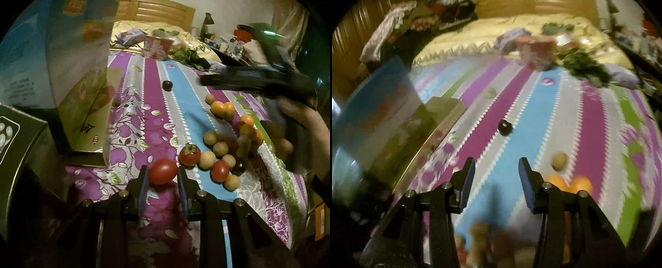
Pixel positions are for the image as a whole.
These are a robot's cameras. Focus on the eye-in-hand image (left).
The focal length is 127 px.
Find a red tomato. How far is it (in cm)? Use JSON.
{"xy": [162, 173], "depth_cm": 11.3}
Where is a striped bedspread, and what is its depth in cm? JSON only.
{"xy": [181, 98], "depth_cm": 27.4}
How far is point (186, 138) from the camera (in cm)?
19.5
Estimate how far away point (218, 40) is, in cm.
97.4
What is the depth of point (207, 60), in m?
0.533
